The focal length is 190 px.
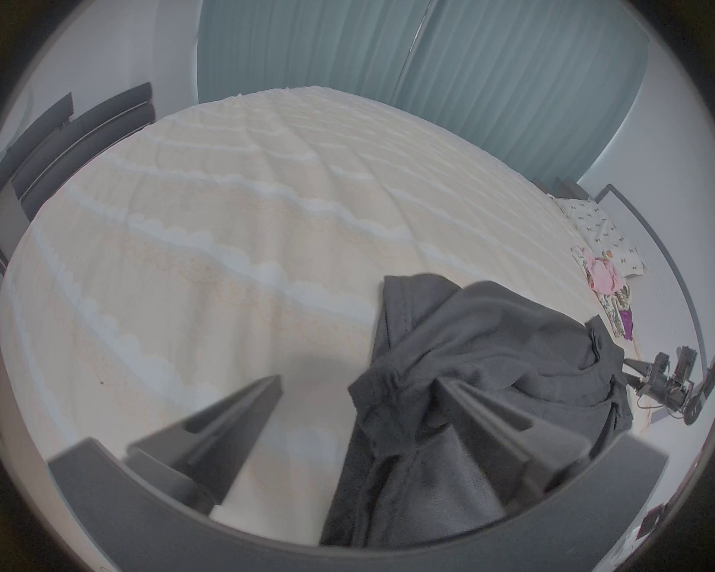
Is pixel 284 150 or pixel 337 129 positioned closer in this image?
pixel 284 150

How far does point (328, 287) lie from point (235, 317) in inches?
2.21

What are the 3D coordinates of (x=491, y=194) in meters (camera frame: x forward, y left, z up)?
(0.330, -0.281, 0.190)

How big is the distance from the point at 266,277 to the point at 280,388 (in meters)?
0.06

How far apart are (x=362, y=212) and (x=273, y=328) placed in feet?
0.40

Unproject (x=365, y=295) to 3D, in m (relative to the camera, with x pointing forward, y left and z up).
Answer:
(0.121, -0.006, -0.006)

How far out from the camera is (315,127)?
0.28 metres

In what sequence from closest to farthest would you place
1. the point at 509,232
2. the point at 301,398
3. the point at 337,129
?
1. the point at 301,398
2. the point at 509,232
3. the point at 337,129

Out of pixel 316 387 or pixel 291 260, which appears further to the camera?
pixel 291 260

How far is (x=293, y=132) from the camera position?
0.23 m

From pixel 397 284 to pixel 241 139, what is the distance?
0.947ft

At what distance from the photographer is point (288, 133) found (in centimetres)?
22.8

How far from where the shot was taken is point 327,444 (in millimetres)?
73

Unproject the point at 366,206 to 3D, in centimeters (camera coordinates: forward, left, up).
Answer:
(17.1, -0.9, 7.3)

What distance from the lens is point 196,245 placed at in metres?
0.11

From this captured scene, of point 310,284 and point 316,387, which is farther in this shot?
point 310,284

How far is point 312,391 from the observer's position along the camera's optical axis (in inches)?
3.35

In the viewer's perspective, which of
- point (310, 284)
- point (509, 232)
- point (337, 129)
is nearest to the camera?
point (310, 284)

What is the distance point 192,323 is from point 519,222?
19.26 inches

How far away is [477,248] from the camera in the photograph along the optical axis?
0.634ft

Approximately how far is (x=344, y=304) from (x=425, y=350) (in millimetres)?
57

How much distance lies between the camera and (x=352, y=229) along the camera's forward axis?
0.493 ft

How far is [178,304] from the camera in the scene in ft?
0.28
